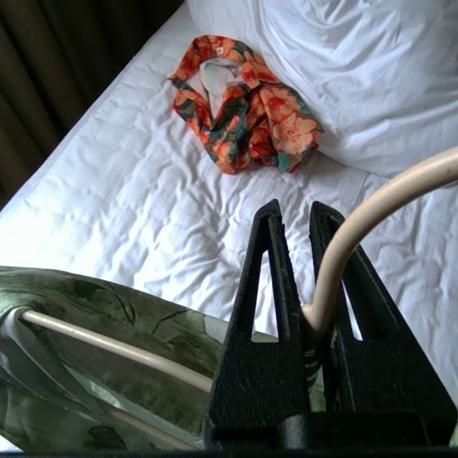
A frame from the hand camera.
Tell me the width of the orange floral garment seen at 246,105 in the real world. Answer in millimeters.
228mm

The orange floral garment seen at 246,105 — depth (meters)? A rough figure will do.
0.88m

